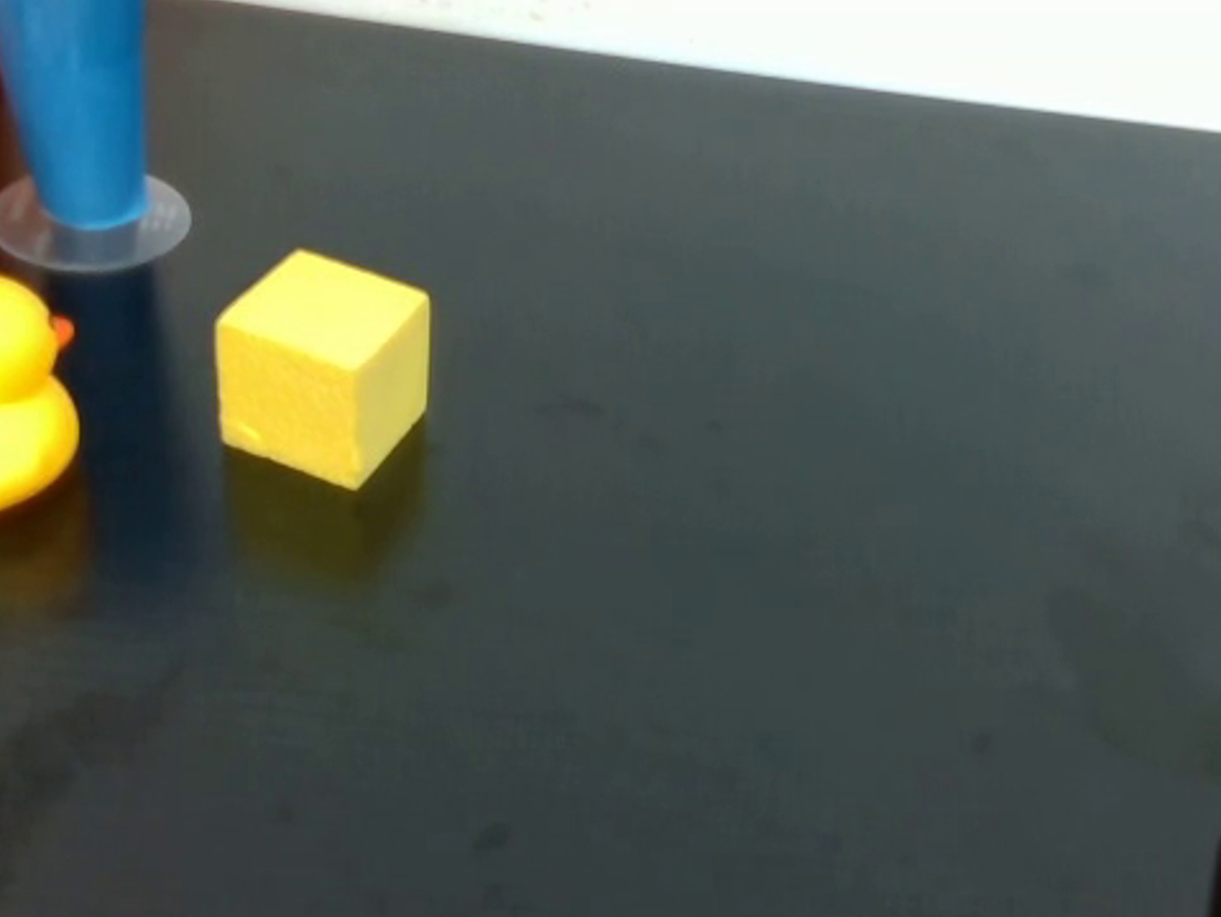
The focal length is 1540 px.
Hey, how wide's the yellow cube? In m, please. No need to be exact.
0.06 metres.

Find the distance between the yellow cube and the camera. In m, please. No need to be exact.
0.40 metres.

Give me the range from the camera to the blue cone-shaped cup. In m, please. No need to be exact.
0.44 metres.

